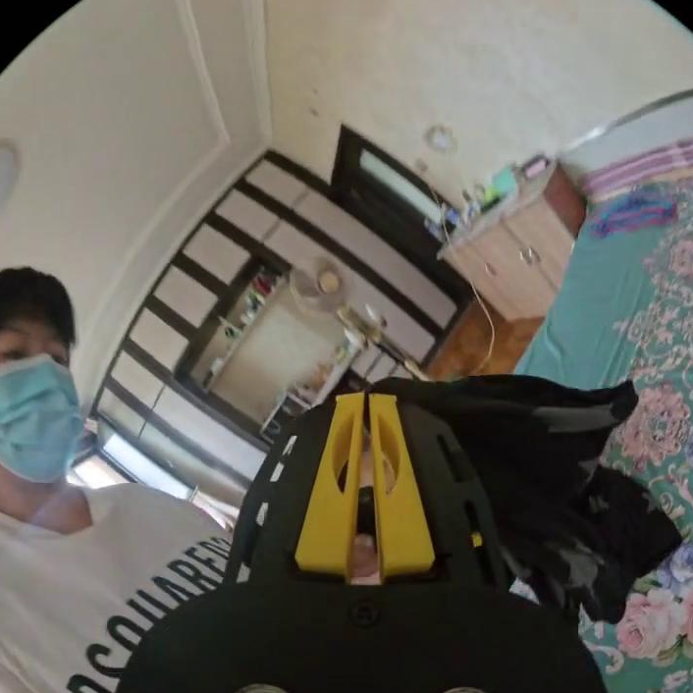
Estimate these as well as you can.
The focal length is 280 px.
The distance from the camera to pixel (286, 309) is 278 centimeters.
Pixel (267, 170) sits 248 centimeters from the camera.
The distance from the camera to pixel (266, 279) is 272 centimeters.
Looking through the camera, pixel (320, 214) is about 256 centimeters away.
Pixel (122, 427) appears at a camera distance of 218 centimeters.
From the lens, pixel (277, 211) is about 250 centimeters away.
